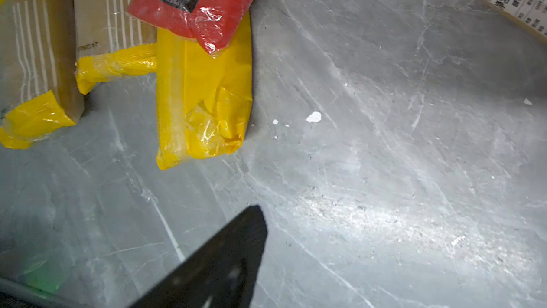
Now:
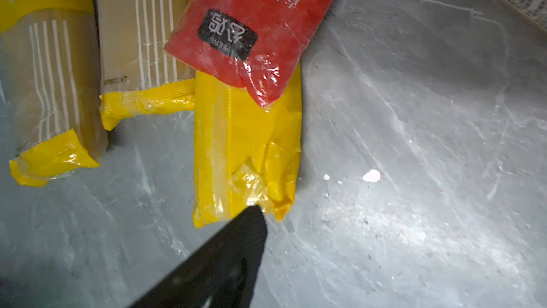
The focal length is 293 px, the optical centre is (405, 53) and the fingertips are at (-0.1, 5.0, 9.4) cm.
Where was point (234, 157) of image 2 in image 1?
[189, 101]
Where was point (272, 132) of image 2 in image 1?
[222, 79]
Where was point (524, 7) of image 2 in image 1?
out of view
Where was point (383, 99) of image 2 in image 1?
[322, 51]
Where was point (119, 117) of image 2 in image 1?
[92, 80]
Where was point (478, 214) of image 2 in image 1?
[404, 141]
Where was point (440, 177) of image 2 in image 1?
[372, 112]
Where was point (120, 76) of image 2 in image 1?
[92, 42]
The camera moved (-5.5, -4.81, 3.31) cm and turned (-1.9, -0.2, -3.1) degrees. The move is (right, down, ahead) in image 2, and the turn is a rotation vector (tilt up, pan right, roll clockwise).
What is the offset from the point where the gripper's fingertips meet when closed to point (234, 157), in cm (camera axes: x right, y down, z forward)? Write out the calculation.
In image 1: (189, 101)
Lens distortion: small
Without the rotation = (189, 101) rotated by (1.9, 0.2, 3.1) degrees = (189, 79)
Shift in y = 79 - 157 = -78 px
Pixels from centre = 79 - 53 = 26 px
Depth = (focal length × move down - pixels from centre × move ahead) / shift = (293 × (-4.81) - 26 × 3.31) / (-78) = (-1409.33 - 86.06) / (-78) = -1495.39 / (-78) = 19.2 cm
Right of the camera ≈ -11.3 cm
Down from the camera ≈ 6.4 cm
Offset = (right, down, depth) - fingertips = (-11.3, 6.4, 19.2) - (-0.1, 5.0, 9.4) = (-11.2, 1.4, 9.8) cm
Is that point where the fingertips would close? no
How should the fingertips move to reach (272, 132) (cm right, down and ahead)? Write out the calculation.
In image 1: (222, 79)
Lens distortion: small
Without the rotation = (222, 79) rotated by (1.9, 0.2, 3.1) degrees = (223, 59)
Shift in y = 59 - 132 = -73 px
Pixels from centre = 59 - 53 = 6 px
Depth = (focal length × move down - pixels from centre × move ahead) / shift = (293 × (-4.81) - 6 × 3.31) / (-73) = (-1409.33 - 19.86) / (-73) = -1429.19 / (-73) = 19.6 cm
Right of the camera ≈ -9.0 cm
Down from the camera ≈ 5.0 cm
Offset = (right, down, depth) - fingertips = (-9.0, 5.0, 19.6) - (-0.1, 5.0, 9.4) = (-8.9, 0.0, 10.2) cm
Is that point where the fingertips would close? no
